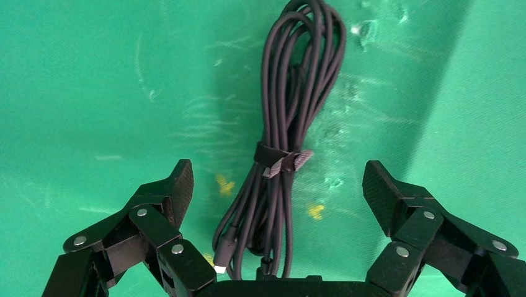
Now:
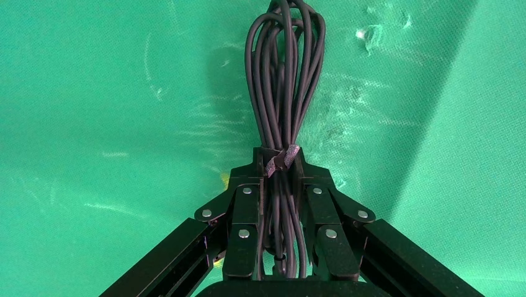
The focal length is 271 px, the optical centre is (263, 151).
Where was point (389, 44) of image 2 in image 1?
[385, 39]
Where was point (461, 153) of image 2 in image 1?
[461, 150]
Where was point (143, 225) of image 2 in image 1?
hidden
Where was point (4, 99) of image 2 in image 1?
out of view
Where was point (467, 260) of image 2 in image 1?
hidden
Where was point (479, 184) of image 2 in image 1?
[479, 182]
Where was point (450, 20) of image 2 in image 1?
[447, 13]
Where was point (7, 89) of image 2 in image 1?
out of view
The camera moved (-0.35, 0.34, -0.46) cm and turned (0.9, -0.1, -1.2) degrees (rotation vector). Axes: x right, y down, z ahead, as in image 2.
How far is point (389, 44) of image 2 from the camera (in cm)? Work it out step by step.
Same point in image 1: (385, 39)
Lens distortion: small
Corrected for the turn = (385, 39) rotated by (-0.9, 0.1, 1.2) degrees = (387, 46)
Shift in x = 387 − 389 = -2 px, too small to triangulate
Depth by eye ≈ 17.4 cm
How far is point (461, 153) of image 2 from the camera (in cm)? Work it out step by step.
Same point in image 1: (461, 150)
Lens distortion: small
Corrected for the turn = (461, 150) rotated by (-0.9, 0.1, 1.2) degrees = (462, 158)
Shift in y = 158 − 153 = 5 px, too small to triangulate
Depth by eye ≈ 18.2 cm
